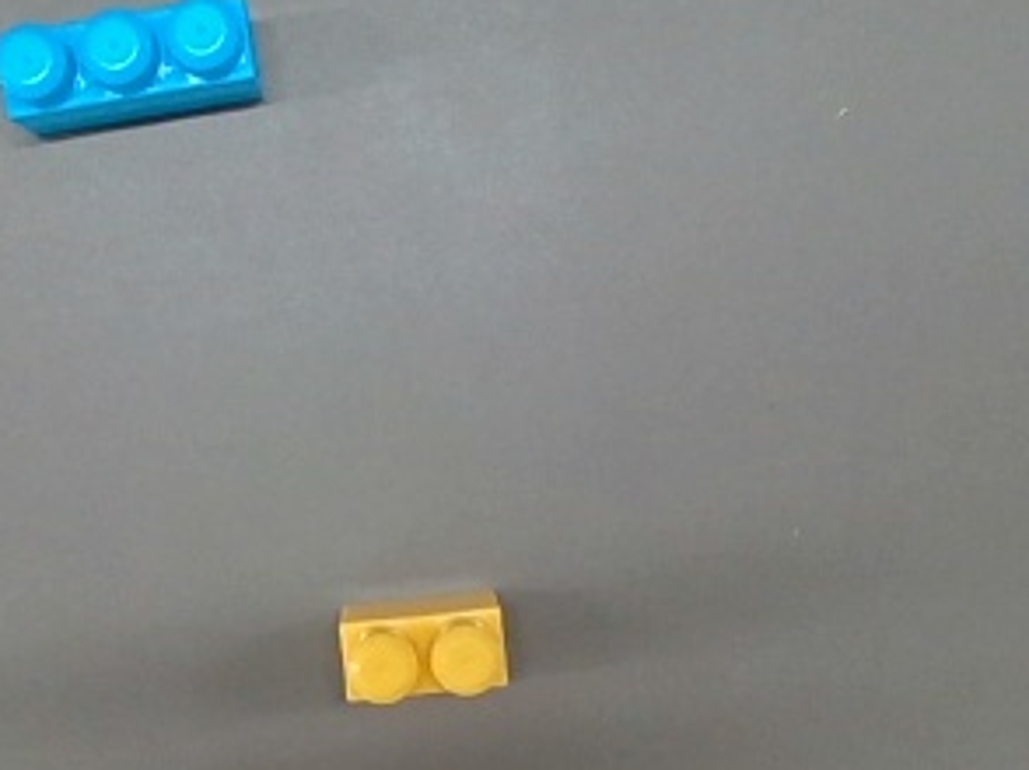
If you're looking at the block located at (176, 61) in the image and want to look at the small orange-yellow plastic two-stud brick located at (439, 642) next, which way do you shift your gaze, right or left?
right
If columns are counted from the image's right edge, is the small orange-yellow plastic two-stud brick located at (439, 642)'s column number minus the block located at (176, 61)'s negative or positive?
negative
